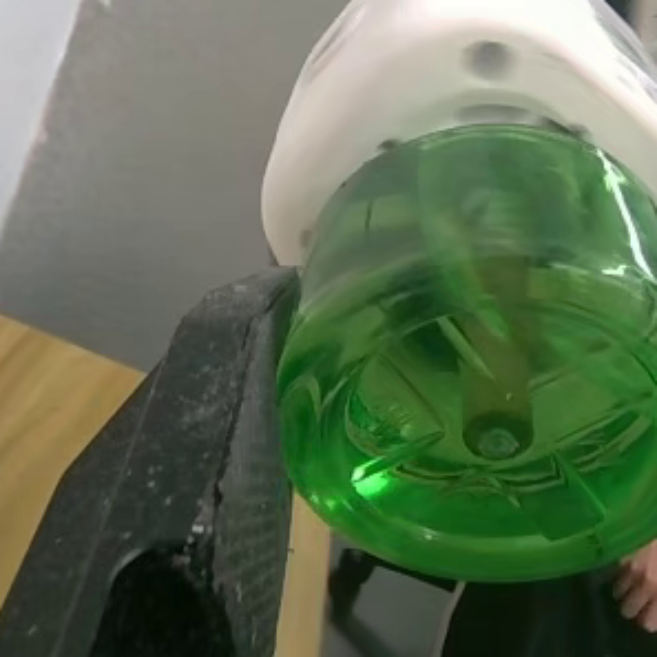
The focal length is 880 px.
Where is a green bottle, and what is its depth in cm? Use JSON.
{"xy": [503, 401], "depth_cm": 8.2}
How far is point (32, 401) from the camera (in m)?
0.469
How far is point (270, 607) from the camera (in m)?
0.075
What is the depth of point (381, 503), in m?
0.088
